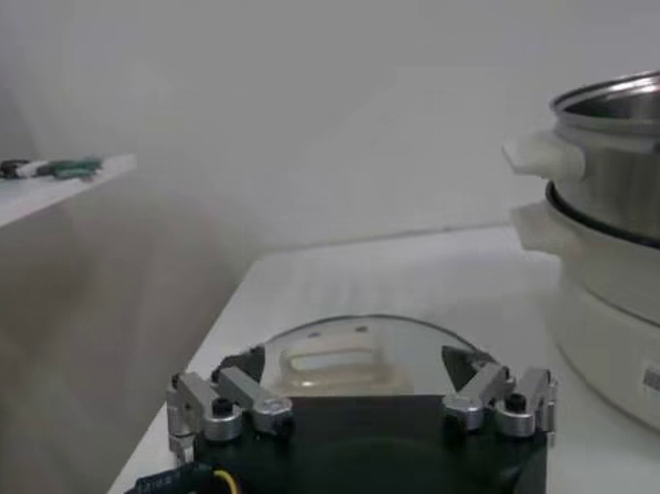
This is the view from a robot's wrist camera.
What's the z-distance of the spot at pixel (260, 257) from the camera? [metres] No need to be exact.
around 0.76 m
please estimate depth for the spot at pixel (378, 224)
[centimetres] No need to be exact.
around 72 cm
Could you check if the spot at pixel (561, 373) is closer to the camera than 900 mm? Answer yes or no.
yes
